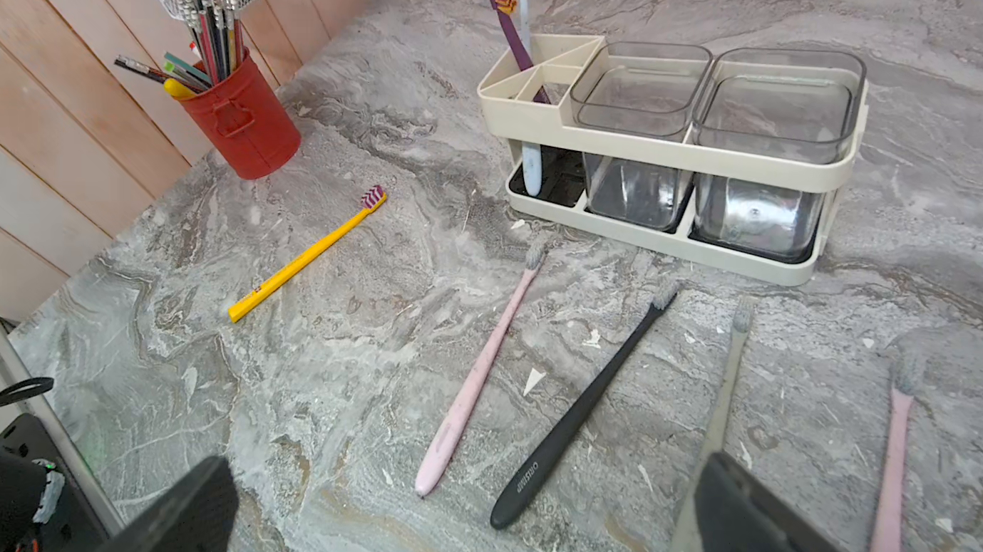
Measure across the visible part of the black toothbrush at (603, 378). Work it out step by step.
True size ~ 17.7 cm
Edges: (494, 528), (668, 289)
Size in pixels = sqrt((668 - 494)**2 + (528 - 289)**2) = 296 px
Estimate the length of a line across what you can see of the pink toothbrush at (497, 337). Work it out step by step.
True size ~ 18.7 cm
Edges: (419, 495), (544, 245)
Size in pixels = sqrt((544 - 419)**2 + (495 - 245)**2) = 280 px
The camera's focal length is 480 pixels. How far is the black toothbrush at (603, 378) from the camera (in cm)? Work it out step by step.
Depth = focal length * true size / size in pixels = 480 * 17.7 / 296 = 28.7 cm
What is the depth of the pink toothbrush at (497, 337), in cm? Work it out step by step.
Depth = focal length * true size / size in pixels = 480 * 18.7 / 280 = 32.1 cm
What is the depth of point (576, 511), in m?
0.27
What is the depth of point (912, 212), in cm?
32.3
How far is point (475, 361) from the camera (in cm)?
35.1
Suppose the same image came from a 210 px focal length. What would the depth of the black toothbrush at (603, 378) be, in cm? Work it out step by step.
Depth = focal length * true size / size in pixels = 210 * 17.7 / 296 = 12.6 cm
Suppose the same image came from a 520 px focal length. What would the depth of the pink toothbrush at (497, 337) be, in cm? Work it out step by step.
Depth = focal length * true size / size in pixels = 520 * 18.7 / 280 = 34.7 cm
